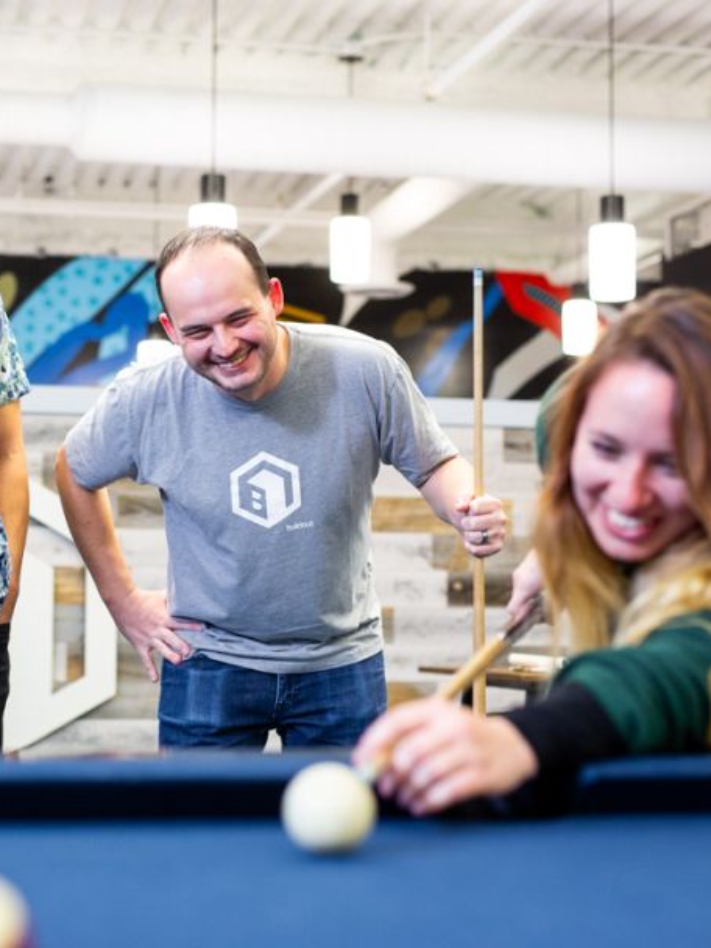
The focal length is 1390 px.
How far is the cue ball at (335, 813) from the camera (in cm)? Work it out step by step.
Opposite edges: (280, 807), (377, 807)
Actual span ≈ 7.8 cm
Span in pixels = 377 − 280 = 97 px
Distance = focal length × actual span ÷ span in pixels = 1390 × 7.8 ÷ 97 = 111.8 cm
